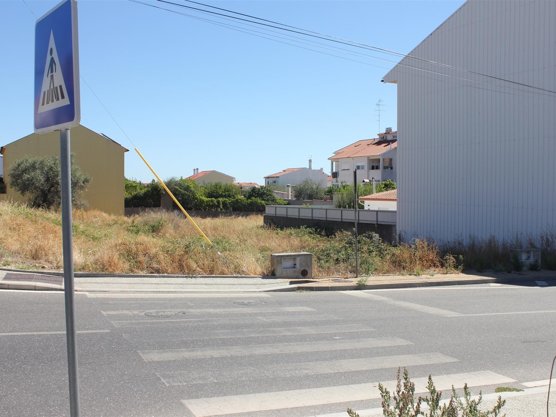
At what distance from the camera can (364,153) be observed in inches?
2564

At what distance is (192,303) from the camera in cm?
1016

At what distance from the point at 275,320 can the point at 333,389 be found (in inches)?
138

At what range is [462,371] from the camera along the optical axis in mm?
6058

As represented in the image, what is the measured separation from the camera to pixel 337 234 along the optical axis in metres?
23.4

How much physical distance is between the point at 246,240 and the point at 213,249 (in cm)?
924

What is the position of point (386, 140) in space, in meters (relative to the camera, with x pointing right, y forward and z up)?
(15.67, 67.82, 9.80)

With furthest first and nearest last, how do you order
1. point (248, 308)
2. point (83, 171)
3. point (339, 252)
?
1. point (83, 171)
2. point (339, 252)
3. point (248, 308)

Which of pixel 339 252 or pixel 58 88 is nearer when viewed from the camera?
pixel 58 88

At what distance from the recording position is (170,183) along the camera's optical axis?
5267 centimetres

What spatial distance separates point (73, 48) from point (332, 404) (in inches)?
162

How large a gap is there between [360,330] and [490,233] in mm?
17369

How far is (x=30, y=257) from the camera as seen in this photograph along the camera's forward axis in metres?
13.2

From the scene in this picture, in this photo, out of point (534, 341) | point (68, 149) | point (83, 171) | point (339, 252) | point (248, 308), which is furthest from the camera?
point (83, 171)

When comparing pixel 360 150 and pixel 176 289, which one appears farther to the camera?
pixel 360 150

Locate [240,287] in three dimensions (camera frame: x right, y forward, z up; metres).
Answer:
(-1.00, 12.66, -2.13)

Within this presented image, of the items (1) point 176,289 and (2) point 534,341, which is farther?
(1) point 176,289

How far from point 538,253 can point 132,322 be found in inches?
584

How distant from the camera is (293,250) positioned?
20.7 meters

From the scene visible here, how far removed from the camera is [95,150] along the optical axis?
43.2 metres

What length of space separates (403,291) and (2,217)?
14255mm

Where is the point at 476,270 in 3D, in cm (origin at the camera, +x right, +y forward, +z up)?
(708, 1672, -223)

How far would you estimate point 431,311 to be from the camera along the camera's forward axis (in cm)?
1005
